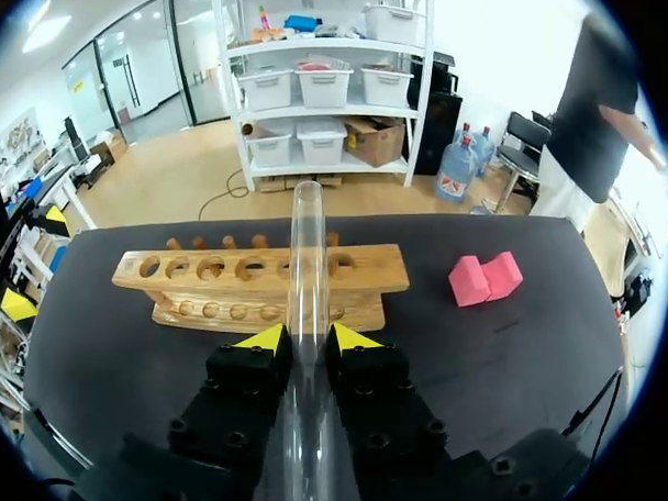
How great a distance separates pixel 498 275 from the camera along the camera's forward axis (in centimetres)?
21.8

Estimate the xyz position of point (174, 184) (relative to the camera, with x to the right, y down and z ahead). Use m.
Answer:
(-1.429, -0.593, 1.669)

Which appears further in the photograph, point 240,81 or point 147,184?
point 147,184

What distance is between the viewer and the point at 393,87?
1054mm

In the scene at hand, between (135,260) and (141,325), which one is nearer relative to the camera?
(135,260)

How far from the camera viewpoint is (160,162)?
6.371 feet

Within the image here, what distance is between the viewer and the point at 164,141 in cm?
231.6

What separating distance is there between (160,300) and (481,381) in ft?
1.088

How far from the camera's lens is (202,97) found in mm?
2385

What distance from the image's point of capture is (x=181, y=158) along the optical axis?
1.955 metres

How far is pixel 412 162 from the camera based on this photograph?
4.839 ft

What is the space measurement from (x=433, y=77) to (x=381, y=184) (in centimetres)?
94.2

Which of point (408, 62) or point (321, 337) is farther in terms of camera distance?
point (408, 62)

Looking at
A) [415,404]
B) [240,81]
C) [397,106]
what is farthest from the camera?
[397,106]

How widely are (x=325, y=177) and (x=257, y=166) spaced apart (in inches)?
19.01

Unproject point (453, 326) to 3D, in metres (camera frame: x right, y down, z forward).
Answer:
(0.126, 0.080, 0.212)

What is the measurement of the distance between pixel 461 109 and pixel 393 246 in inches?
81.23

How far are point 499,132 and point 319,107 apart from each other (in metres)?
1.800

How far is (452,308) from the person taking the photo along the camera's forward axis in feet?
0.740

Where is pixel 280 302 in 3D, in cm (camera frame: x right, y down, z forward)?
(-4.9, 4.9, 20.7)

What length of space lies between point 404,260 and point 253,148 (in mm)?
1387

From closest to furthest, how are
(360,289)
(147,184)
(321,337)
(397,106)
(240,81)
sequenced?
(321,337) → (360,289) → (240,81) → (397,106) → (147,184)

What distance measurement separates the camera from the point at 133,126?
2.616 meters
